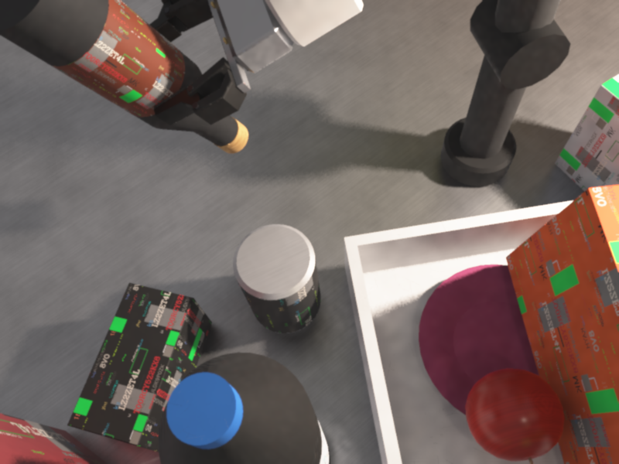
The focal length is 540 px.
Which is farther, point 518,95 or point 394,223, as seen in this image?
point 394,223

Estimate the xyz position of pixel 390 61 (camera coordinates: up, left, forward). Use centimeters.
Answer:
(22.8, -10.8, 72.2)

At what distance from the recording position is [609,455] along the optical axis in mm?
407

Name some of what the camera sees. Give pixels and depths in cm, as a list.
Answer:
- can (278, 277): 47.3 cm
- bottle (113, 59): 34.0 cm
- box (141, 365): 48.0 cm

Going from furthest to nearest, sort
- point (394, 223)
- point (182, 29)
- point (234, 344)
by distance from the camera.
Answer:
point (394, 223)
point (234, 344)
point (182, 29)

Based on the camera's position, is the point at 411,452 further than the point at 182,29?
Yes

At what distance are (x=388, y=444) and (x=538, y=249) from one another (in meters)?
0.212

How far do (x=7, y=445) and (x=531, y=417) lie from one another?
380mm

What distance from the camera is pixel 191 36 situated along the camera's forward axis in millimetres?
769

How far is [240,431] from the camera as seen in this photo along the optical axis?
0.800 ft

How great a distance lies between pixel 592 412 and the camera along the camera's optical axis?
423 mm

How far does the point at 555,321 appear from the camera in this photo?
461mm

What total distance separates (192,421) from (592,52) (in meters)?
0.708

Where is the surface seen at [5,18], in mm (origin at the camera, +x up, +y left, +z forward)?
(118, 168, 299)

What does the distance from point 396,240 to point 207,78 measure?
24.6cm

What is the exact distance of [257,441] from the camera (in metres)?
0.257

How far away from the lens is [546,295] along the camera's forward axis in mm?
471

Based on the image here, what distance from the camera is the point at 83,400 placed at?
470 mm
